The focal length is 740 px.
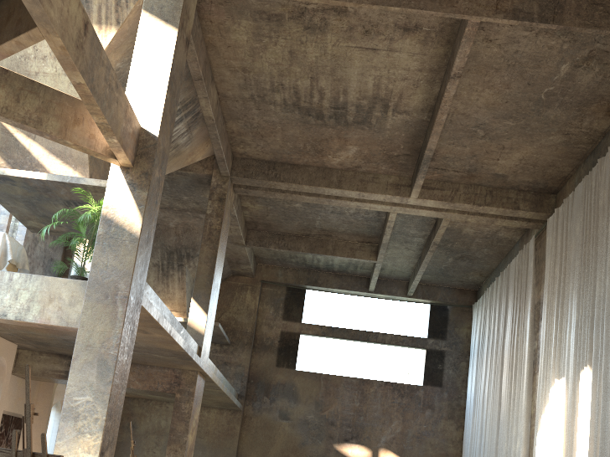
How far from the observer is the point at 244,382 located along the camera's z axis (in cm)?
2607

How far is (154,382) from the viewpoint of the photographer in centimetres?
1703

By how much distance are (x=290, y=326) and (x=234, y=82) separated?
523 inches

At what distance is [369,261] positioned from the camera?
23.8 meters

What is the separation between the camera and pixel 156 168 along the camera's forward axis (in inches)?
435

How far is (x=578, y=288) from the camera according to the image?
15029 mm

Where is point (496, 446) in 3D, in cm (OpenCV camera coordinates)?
(535, 607, 1992)

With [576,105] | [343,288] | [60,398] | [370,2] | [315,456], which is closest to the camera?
[370,2]

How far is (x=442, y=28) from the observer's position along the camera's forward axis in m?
13.0

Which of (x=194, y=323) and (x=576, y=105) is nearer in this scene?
(x=576, y=105)

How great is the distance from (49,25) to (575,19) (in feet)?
25.6

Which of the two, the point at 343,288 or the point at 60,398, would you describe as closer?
the point at 60,398

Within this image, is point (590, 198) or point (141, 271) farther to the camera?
point (590, 198)

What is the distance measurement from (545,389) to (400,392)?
10406 millimetres

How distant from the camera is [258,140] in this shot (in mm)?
17895

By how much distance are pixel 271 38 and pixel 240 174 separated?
17.6ft

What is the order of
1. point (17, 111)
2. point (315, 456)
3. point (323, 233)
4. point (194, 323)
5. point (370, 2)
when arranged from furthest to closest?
1. point (315, 456)
2. point (323, 233)
3. point (194, 323)
4. point (370, 2)
5. point (17, 111)

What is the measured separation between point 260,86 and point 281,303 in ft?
42.9

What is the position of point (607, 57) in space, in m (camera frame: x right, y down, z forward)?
(5.23, -2.93, 13.11)

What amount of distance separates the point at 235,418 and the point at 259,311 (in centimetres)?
407

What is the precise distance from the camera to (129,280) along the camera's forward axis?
33.8 feet

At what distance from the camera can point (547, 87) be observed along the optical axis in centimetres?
1421

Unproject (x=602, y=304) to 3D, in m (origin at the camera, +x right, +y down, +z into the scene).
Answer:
(5.53, 1.41, 13.57)
